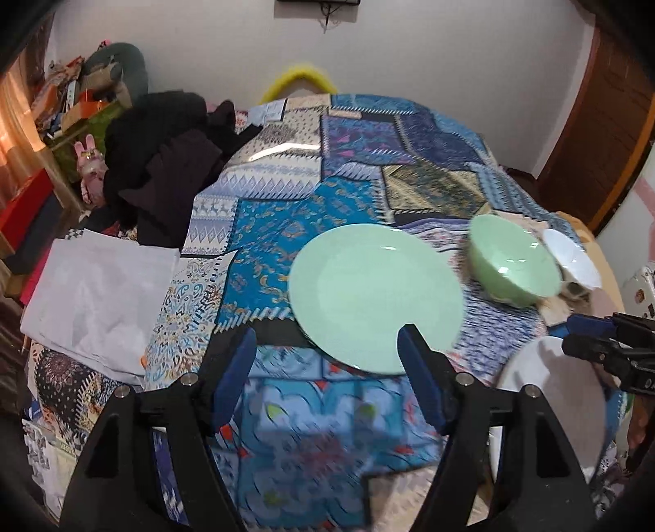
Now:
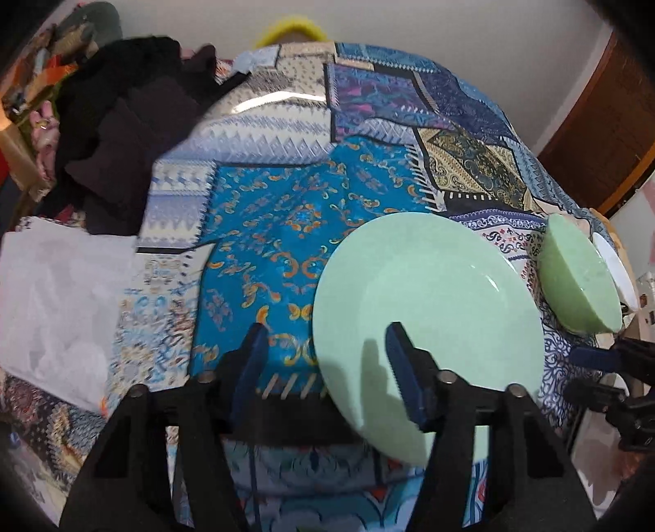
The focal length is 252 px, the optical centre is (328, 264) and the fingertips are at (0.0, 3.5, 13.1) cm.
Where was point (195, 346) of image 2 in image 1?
[221, 306]
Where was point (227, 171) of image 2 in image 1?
[246, 204]
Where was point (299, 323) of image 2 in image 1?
[284, 283]
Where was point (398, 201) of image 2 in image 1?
[359, 219]
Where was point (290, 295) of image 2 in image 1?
[280, 270]
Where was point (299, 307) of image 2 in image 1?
[285, 275]
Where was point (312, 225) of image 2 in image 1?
[297, 234]
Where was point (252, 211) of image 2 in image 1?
[263, 230]
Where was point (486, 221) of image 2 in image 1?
[423, 226]
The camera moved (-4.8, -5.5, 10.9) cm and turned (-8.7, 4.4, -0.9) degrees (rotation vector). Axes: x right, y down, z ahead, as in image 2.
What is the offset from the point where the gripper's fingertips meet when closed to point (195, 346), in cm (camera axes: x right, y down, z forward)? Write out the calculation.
Same point in image 1: (221, 306)
Lens distortion: too large to triangulate
Depth ≈ 16.2 cm
Right of the camera ≈ -9.9 cm
Down from the camera ≈ 6.1 cm
Offset = (right, down, depth) − fingertips = (-9.9, 6.1, 16.2) − (0.0, 3.5, 13.1) = (-9.9, 2.6, 3.1) cm
Is that point where the fingertips would close? no
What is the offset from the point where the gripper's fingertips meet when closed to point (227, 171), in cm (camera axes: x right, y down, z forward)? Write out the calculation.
Same point in image 1: (246, 204)
Lens distortion: too large to triangulate
Depth ≈ 27.5 cm
Right of the camera ≈ -12.3 cm
Down from the camera ≈ -11.4 cm
Offset = (right, down, depth) − fingertips = (-12.3, -11.4, 27.5) − (0.0, 3.5, 13.1) = (-12.3, -14.9, 14.4) cm
Is that point where the fingertips would close? no
